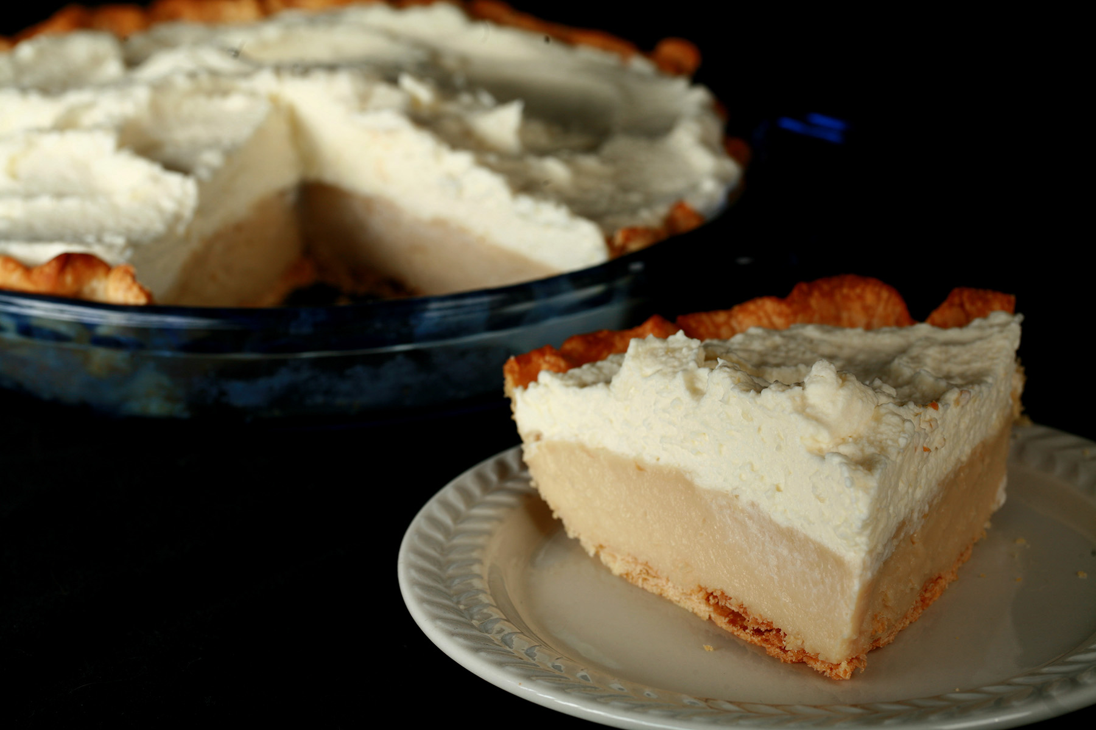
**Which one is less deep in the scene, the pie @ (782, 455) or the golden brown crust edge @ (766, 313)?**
pie

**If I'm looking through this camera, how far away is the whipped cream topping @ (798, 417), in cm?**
34.0

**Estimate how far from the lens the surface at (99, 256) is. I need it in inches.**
18.3

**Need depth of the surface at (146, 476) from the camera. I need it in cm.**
44.3

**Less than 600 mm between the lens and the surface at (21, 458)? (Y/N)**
Y.

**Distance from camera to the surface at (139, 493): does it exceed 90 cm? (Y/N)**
N.

